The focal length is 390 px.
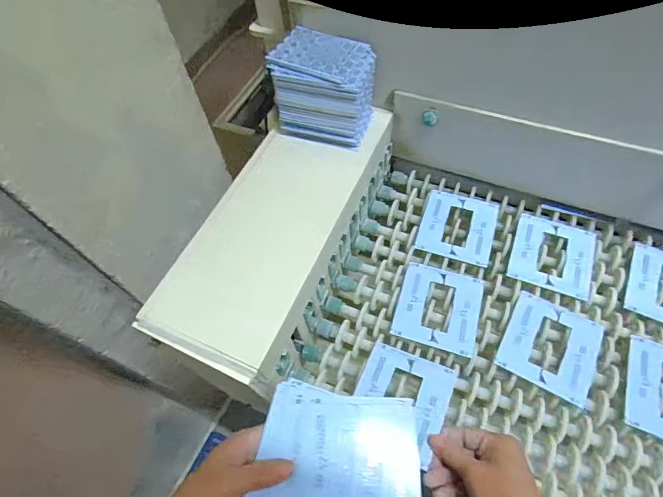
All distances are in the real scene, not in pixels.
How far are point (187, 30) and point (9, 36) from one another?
115.1 centimetres

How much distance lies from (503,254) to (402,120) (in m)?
0.24

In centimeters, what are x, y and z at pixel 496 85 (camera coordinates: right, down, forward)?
(48.7, -48.0, 116.0)

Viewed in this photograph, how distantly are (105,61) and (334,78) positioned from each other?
1.216 ft

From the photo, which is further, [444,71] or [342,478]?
[444,71]

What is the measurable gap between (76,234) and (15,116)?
0.20 m

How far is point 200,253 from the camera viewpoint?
459 millimetres

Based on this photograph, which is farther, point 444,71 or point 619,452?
point 444,71

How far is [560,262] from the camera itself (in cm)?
54.3

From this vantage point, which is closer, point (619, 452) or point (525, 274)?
point (619, 452)

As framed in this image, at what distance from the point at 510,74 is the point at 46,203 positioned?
3.815 ft

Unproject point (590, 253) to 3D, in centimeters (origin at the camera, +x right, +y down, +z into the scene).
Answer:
(35.2, 0.7, 53.6)

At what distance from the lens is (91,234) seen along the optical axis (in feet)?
2.17

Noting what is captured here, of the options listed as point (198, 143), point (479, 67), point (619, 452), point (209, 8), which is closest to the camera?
point (619, 452)

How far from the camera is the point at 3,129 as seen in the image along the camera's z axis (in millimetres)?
479

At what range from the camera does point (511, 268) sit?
1.748 ft

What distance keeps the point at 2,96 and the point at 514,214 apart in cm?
68.9

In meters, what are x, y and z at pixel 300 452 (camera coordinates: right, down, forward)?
(-0.027, 0.177, 0.343)

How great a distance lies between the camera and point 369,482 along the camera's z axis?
0.34 metres

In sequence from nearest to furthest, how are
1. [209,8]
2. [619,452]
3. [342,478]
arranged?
[342,478] < [619,452] < [209,8]

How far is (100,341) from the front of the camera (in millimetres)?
750

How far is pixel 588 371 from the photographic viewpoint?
1.507 ft

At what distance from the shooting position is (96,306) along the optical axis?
71.1 cm
